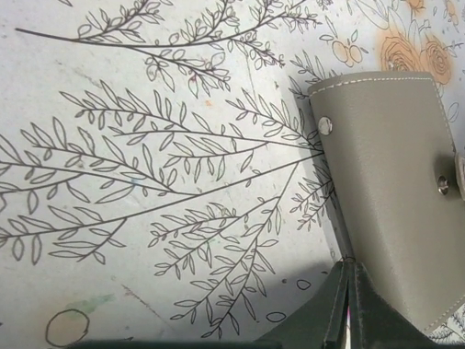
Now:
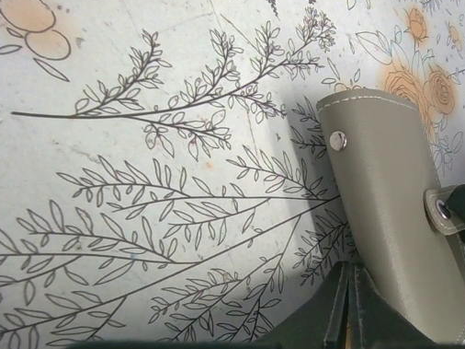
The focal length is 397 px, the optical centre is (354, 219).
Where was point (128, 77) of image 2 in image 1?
[129, 10]
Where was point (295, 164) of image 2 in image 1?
[293, 113]
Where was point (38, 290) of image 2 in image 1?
[41, 201]
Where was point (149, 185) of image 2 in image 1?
[149, 115]
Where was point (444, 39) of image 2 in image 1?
[440, 11]
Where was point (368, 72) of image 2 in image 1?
[365, 34]
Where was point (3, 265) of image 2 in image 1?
[7, 173]
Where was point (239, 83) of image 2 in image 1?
[238, 29]
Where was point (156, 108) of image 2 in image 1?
[157, 42]
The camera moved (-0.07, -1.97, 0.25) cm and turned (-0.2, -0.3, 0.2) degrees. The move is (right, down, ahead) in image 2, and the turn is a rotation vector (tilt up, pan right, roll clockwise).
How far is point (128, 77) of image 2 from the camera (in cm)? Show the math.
Same point in image 1: (129, 10)
Lens distortion: small
Without the rotation = (129, 10) rotated by (0.2, 0.3, -0.2) degrees = (131, 10)
Disparity in y = 10 - 77 = -67 px
Pixels from centre = 10 - 219 = -209 px
Depth = (focal length × move down - pixels from centre × move ahead) / disparity = (397 × (-1.97) - (-209) × 0.25) / (-67) = (-782.09 - (-52.25)) / (-67) = -729.84 / (-67) = 10.9 cm
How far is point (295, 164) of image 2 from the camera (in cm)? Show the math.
Same point in image 1: (293, 113)
Lens distortion: small
Without the rotation = (293, 113) rotated by (0.2, 0.3, -0.2) degrees = (295, 112)
Disparity in y = 112 - 164 = -52 px
Pixels from centre = 112 - 219 = -107 px
Depth = (focal length × move down - pixels from centre × move ahead) / disparity = (397 × (-1.97) - (-107) × 0.25) / (-52) = (-782.09 - (-26.75)) / (-52) = -755.34 / (-52) = 14.5 cm
